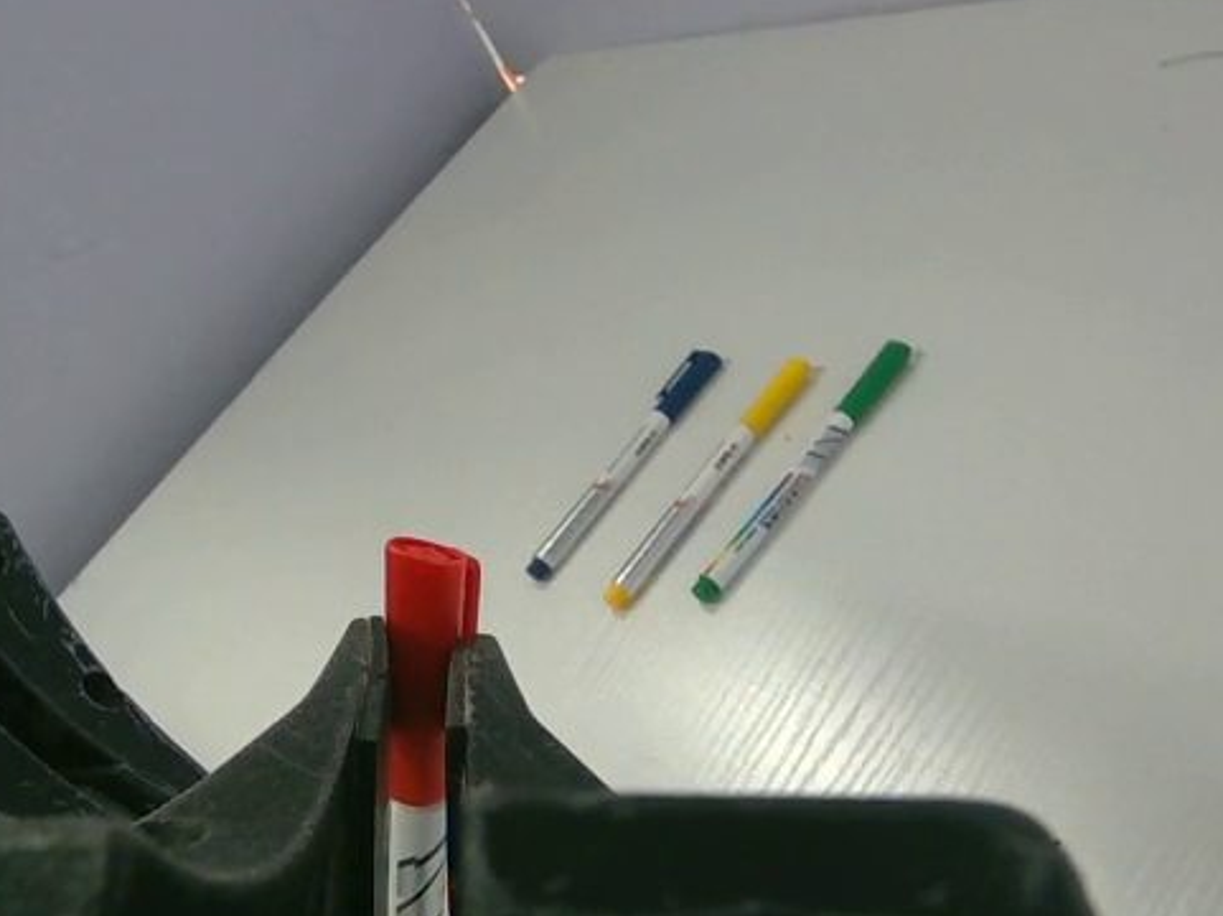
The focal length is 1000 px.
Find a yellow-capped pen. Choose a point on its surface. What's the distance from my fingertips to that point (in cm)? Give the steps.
Where the fingertips would meet: pixel (453, 645), depth ≈ 14.9 cm
Yellow-capped pen: pixel (792, 380), depth ≈ 44.4 cm
Forward = object depth − fingertip depth = 44.4 − 14.9 = 29.5 cm
Right of the fingertips ≈ 14.4 cm
Down from the fingertips ≈ -8.4 cm
Distance = √(forward² + right² + down²) = √(29.5² + 14.4² + (-8.4)²) = 33.9 cm
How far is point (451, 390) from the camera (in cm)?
59.4
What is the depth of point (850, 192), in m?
0.513
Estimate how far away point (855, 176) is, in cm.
51.8
